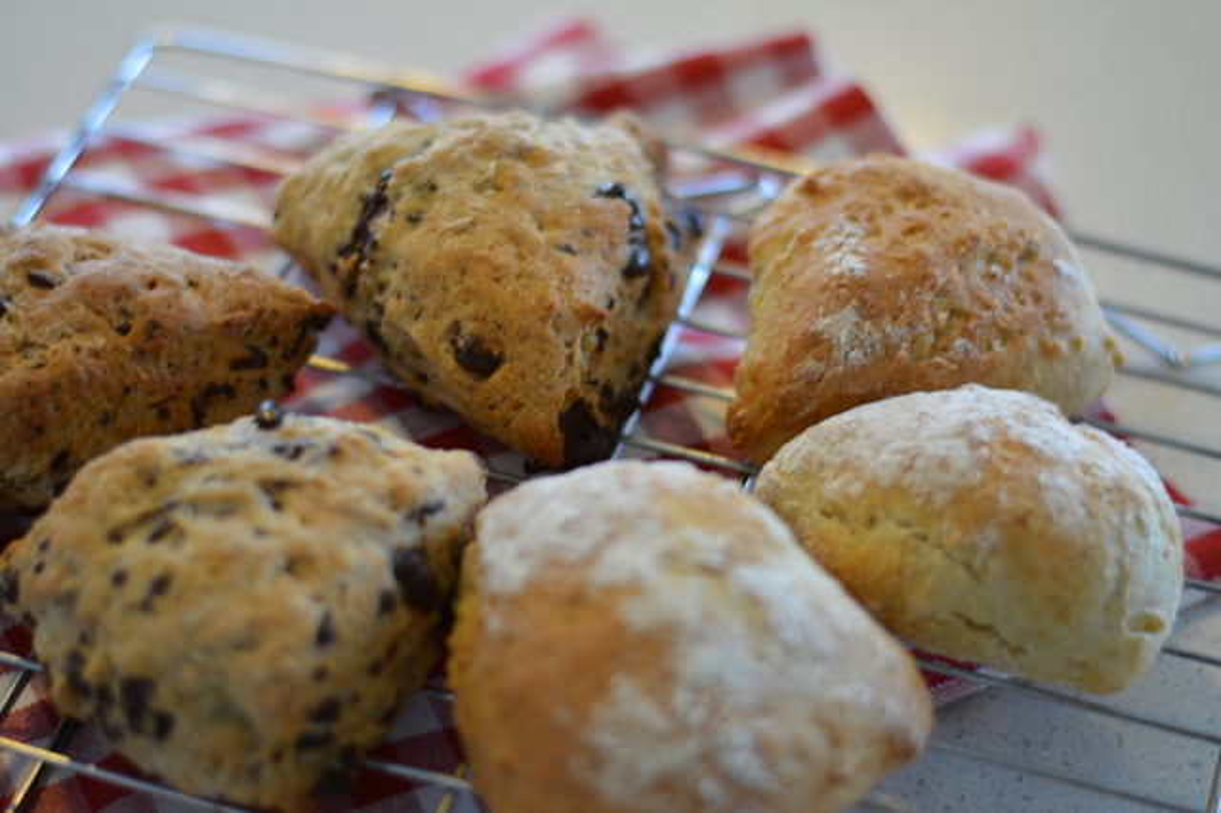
[INFO] distance from camera to the powdered sugar dusted scone near x=989, y=531: 10 inches
[INFO] the scone near x=500, y=266 breadth: 3 inches
[INFO] the powdered sugar dusted scone near x=989, y=531 span: 3 inches
[INFO] the scone near x=500, y=266 depth (from camera): 11 inches
